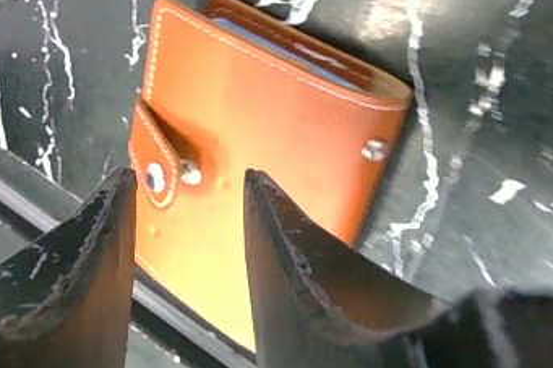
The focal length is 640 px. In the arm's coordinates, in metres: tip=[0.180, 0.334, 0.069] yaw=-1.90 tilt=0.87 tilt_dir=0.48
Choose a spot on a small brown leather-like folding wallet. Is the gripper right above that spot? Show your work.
Small brown leather-like folding wallet: pixel (245, 94)
Spot straight below the gripper: (289, 139)
Gap right in the image ≈ -0.015 m
Gap up in the image ≈ 0.010 m
Image right, in the arm's axes = (cos(yaw), sin(yaw)) = (cos(-1.90), sin(-1.90)) = (-0.323, -0.946)
Image up, in the arm's axes = (-sin(yaw), cos(yaw)) = (0.946, -0.323)
Move = gap right × image right + gap up × image up = -0.015 × (-0.323, -0.946) + 0.010 × (0.946, -0.323) = (0.014, 0.011) m
Goal = tip + move = (0.180, 0.334) + (0.014, 0.011) = (0.194, 0.345) m
Length of the move = √(0.014² + 0.011²) = 0.018 m
Lined up (within 0.02 m)? 0.018 < 0.02, so yes
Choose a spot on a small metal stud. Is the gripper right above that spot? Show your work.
Small metal stud: pixel (375, 151)
Spot straight below the gripper: (289, 139)
Gap right in the image ≈ 0.023 m
Gap up in the image ≈ 0.000 m
Image right, in the arm's axes = (cos(yaw), sin(yaw)) = (cos(-1.90), sin(-1.90)) = (-0.323, -0.946)
Image up, in the arm's axes = (-sin(yaw), cos(yaw)) = (0.946, -0.323)
Move = gap right × image right + gap up × image up = 0.023 × (-0.323, -0.946) + 0.000 × (0.946, -0.323) = (-0.007, -0.022) m
Goal = tip + move = (0.180, 0.334) + (-0.007, -0.022) = (0.173, 0.312) m
Length of the move = √((-0.007)² + (-0.022)²) = 0.023 m
Lined up (within 0.02 m)? 0.023 ≥ 0.02, so no
